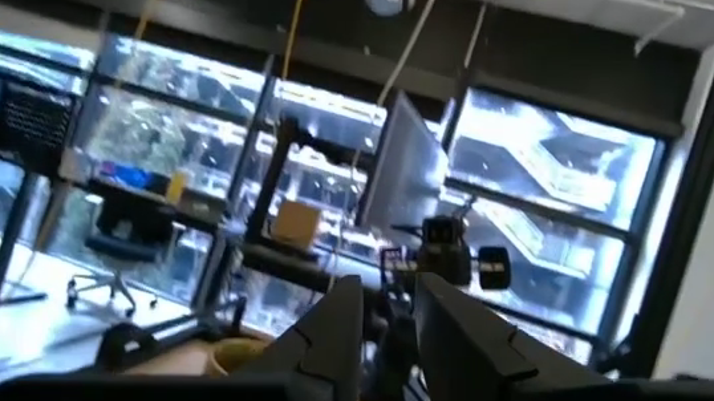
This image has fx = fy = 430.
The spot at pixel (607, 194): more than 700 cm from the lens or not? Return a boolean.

False

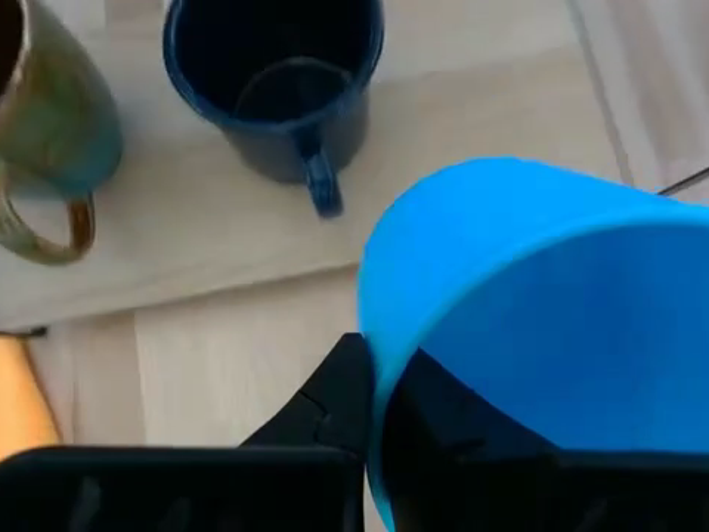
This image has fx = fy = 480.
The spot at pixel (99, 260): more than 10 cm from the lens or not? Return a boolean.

True

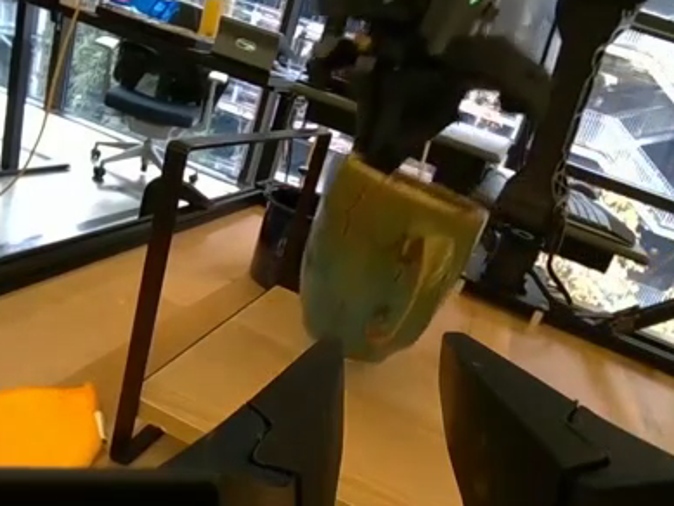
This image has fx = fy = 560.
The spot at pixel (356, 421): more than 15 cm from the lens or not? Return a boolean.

True

